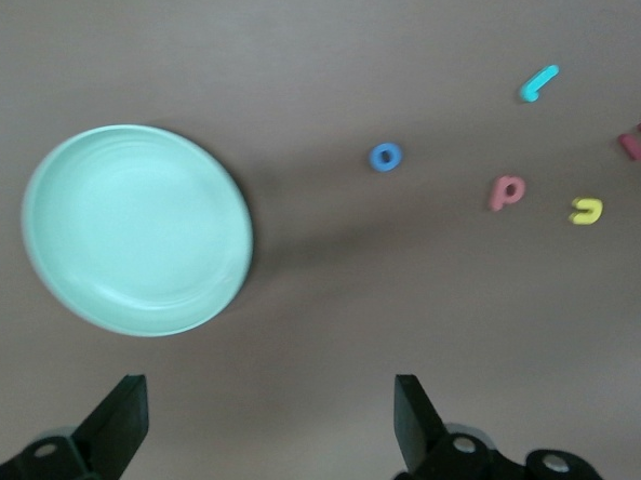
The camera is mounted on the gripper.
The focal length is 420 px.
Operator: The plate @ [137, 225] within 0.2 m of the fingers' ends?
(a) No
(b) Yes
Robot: a
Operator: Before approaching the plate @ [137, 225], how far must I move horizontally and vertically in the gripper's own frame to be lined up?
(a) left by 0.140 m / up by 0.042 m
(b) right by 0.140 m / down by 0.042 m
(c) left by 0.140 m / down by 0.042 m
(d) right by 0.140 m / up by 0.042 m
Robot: a
